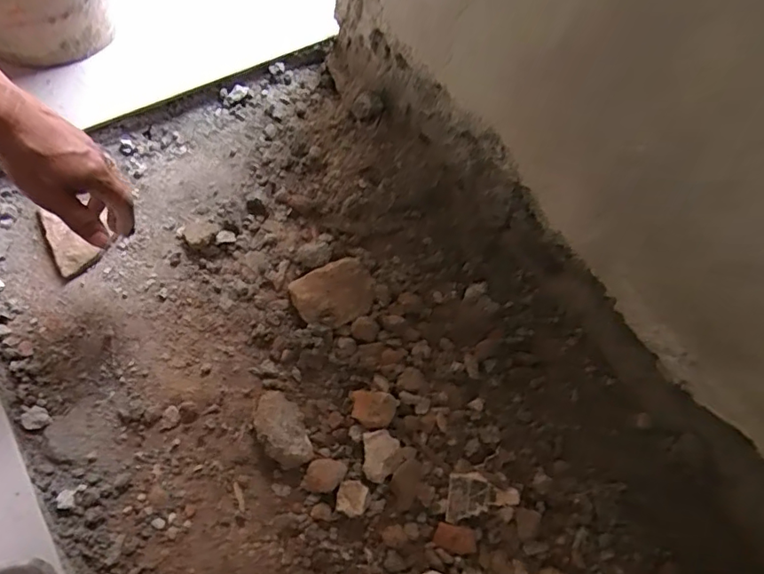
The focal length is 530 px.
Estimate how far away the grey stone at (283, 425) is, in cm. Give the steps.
Opposite edges: (267, 390), (293, 469)
Physical size ≈ 8.0 cm
Size in pixels = √((293 − 267)² + (469 − 390)²) = 83 px
Distance from the camera = focal length × physical size ÷ size in pixels = 530 × 8.0 ÷ 83 = 51.1 cm
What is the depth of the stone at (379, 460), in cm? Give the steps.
Opposite edges: (381, 430), (381, 484)
Physical size ≈ 5.1 cm
Size in pixels = 484 − 430 = 54 px
Distance from the camera = focal length × physical size ÷ size in pixels = 530 × 5.1 ÷ 54 = 50.1 cm
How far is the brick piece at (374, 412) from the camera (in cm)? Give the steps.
Opposite edges: (351, 409), (397, 409)
Physical size ≈ 4.5 cm
Size in pixels = 397 − 351 = 46 px
Distance from the camera = focal length × physical size ÷ size in pixels = 530 × 4.5 ÷ 46 = 51.8 cm
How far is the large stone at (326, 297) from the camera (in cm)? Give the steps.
Opposite edges: (297, 314), (371, 277)
Physical size ≈ 8.8 cm
Size in pixels = √((371 − 297)² + (314 − 277)²) = 83 px
Distance from the camera = focal length × physical size ÷ size in pixels = 530 × 8.8 ÷ 83 = 56.2 cm
